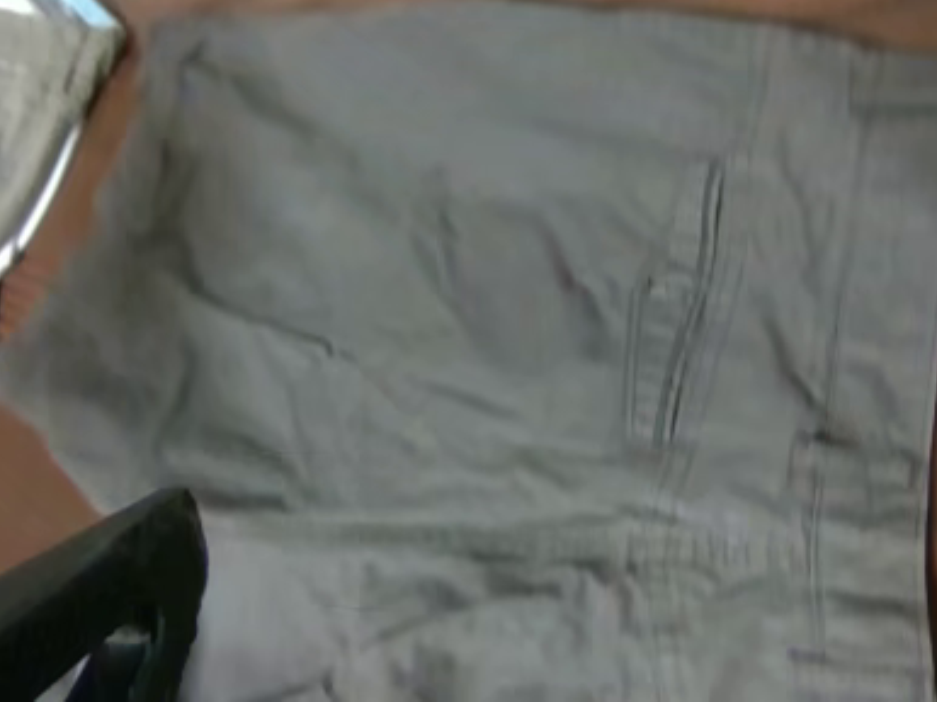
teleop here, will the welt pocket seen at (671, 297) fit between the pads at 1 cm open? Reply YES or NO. NO
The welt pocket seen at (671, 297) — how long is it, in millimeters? 131 mm
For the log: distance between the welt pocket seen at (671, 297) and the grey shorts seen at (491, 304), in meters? 0.092 m
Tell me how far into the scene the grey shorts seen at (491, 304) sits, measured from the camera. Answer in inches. 15.5 in
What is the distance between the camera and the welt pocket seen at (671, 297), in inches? 14.3 in
